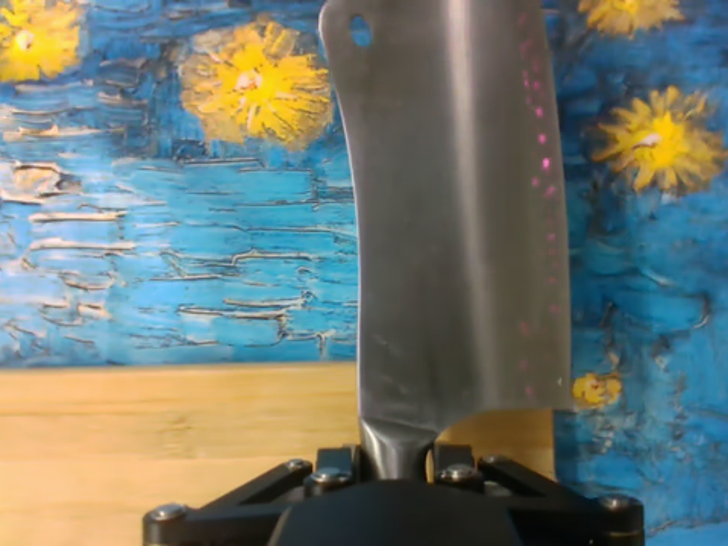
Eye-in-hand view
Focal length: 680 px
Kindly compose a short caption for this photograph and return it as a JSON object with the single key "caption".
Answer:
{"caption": "A robotic gripper holding a metal cleaver above a blue and yellow painted surface and light wood"}
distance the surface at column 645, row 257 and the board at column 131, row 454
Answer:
About 246 millimetres
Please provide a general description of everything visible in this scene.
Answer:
A broad grey metal cleaver is held by a black gripper at the bottom of the view, with its blade extending toward the top. Beneath it lie a light wooden surface and a blue, painterly surface decorated with yellow flower-like or star-like shapes. Small pinkish spots of light appear along one side of the blade.
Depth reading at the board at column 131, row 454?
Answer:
About 303 millimetres
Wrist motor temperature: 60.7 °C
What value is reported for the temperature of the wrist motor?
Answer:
The reported wrist motor temperature is 60.7 °C.
